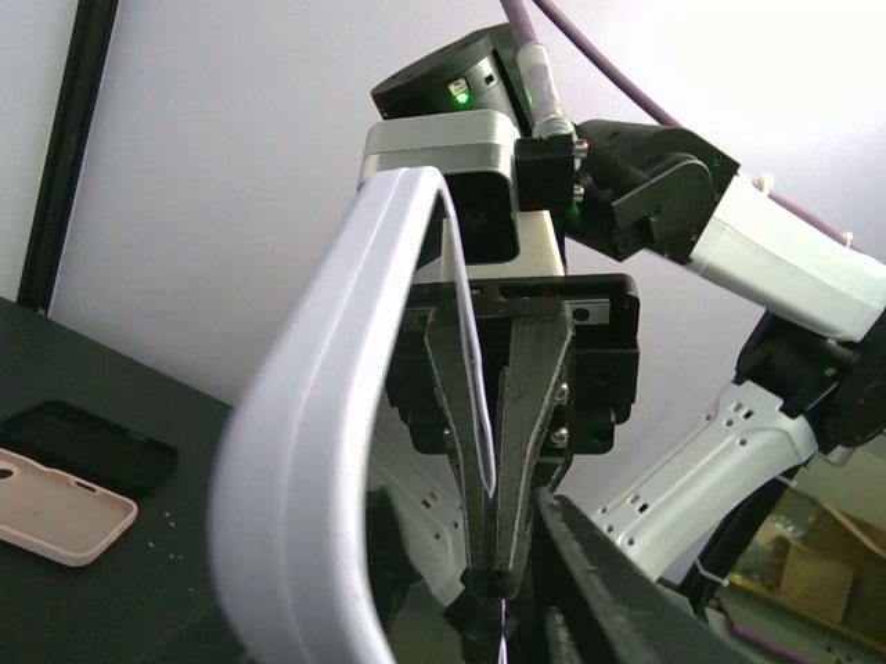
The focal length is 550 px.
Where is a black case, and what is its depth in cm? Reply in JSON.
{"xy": [83, 441], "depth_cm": 53.5}
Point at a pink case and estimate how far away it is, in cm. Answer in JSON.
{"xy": [62, 506], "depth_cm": 45.5}
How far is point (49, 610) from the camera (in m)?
0.376
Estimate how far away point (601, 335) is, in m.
0.195
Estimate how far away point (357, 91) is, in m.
0.674
